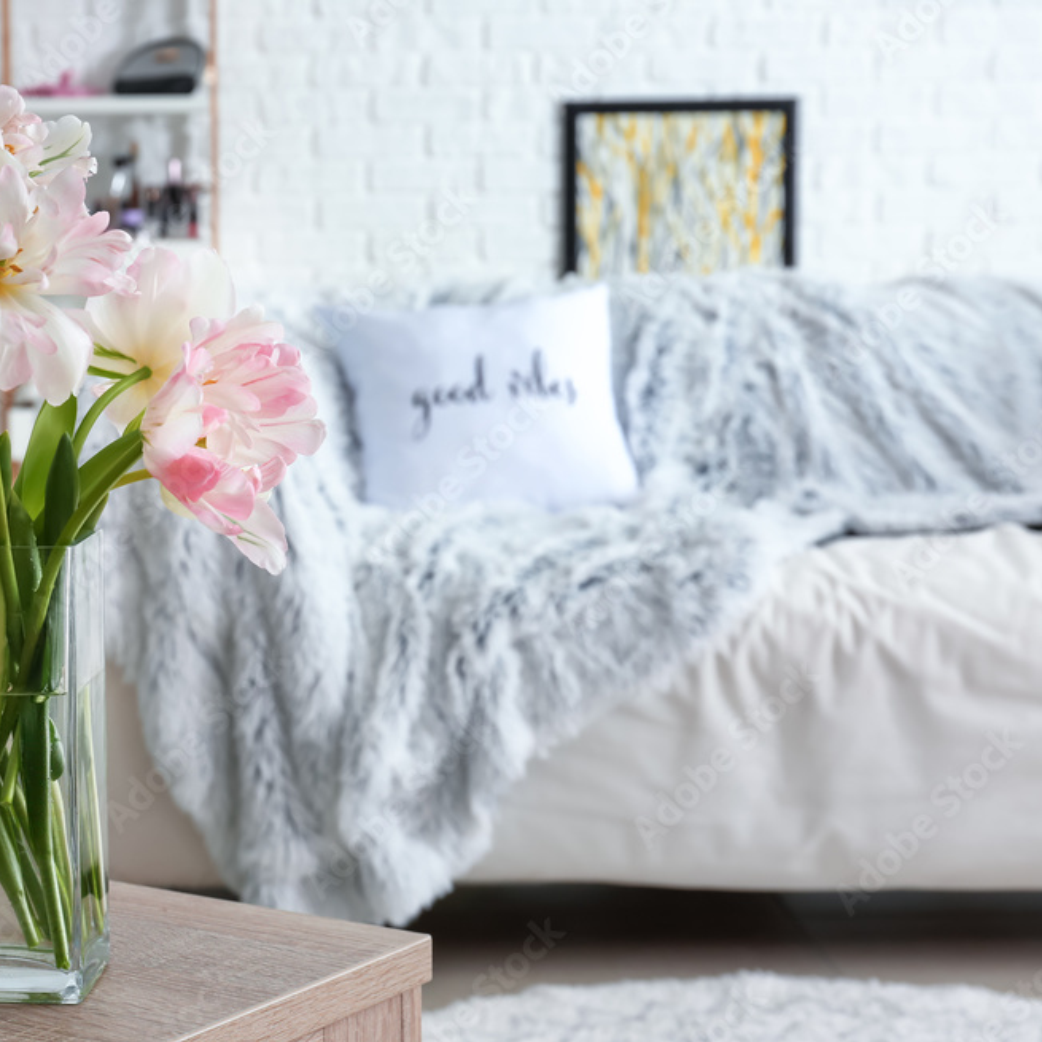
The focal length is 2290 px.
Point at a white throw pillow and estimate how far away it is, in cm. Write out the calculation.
Position in the image: (487, 404)
Opposite edges: (353, 388), (614, 417)
Apparent size = √((614 − 353)² + (417 − 388)²) = 263 px
Actual size ≈ 36.3 cm
Depth = focal length × actual size ÷ apparent size = 2290 × 36.3 ÷ 263 = 316.1 cm
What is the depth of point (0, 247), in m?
1.015
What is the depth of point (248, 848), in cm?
239.3
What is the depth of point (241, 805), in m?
2.423
